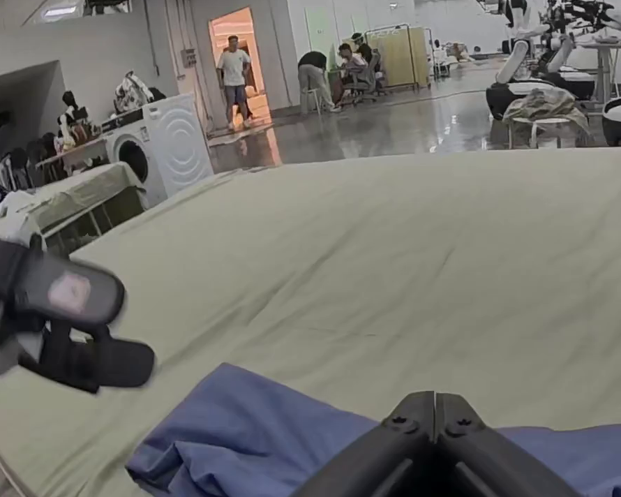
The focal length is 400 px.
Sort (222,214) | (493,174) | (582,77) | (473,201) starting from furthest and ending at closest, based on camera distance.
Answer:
(582,77) → (222,214) → (493,174) → (473,201)

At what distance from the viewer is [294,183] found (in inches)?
43.87

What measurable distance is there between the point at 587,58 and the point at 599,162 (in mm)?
4894

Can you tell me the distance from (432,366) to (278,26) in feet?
25.68

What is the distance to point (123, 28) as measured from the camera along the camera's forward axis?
670.2cm

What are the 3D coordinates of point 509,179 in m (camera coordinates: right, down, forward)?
(0.423, -0.152, 0.772)

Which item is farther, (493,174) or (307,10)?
(307,10)

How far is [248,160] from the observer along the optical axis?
456.4 centimetres

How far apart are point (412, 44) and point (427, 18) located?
2.370 ft

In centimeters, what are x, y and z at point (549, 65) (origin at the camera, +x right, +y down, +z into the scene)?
(290.7, -238.0, 403.1)

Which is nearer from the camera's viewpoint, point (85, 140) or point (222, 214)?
point (222, 214)

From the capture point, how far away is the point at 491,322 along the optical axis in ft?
1.29

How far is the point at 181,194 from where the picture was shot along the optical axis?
1.38 metres

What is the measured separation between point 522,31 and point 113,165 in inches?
139.36

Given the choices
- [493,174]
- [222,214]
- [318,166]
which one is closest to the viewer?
[493,174]

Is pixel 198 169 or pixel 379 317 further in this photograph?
pixel 198 169

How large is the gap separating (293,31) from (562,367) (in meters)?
7.71

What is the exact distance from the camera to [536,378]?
0.30m

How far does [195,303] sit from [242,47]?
8.15m

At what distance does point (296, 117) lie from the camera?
716.4 cm

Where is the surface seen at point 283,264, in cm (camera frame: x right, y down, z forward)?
(-4.5, 2.7, 66.2)

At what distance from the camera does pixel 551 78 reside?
151.55 inches

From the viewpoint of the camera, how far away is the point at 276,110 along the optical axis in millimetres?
7690
